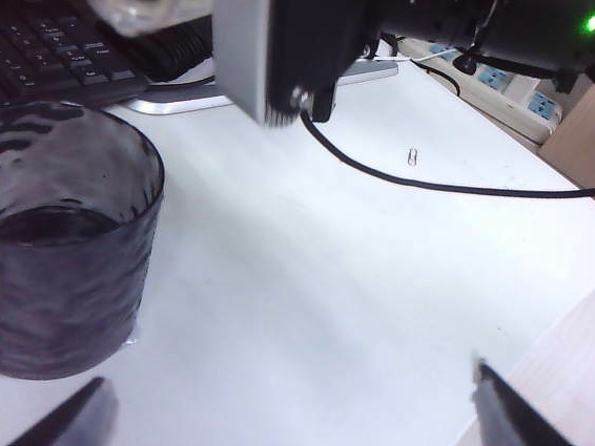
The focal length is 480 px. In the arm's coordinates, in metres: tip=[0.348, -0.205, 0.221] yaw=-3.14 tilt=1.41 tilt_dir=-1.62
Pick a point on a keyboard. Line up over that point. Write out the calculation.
Keyboard: pixel (49, 55)
Spot straight below the gripper: below the image
Offset right in the image ≈ -0.168 m
Offset up in the image ≈ 0.258 m
Image right, in the arm's axes = (cos(yaw), sin(yaw)) = (cos(-3.14), sin(-3.14)) = (-1.000, -0.002)
Image up, in the arm's axes = (-sin(yaw), cos(yaw)) = (0.002, -1.000)
Move = offset right × image right + offset up × image up = -0.168 × (-1.000, -0.002) + 0.258 × (0.002, -1.000) = (0.169, -0.258) m
Goal = tip + move = (0.348, -0.205) + (0.169, -0.258) = (0.517, -0.463) m
Distance to move = √(0.169² + (-0.258)²) = 0.308 m
Lined up already (within 0.02 m)? 0.308 ≥ 0.02, so no
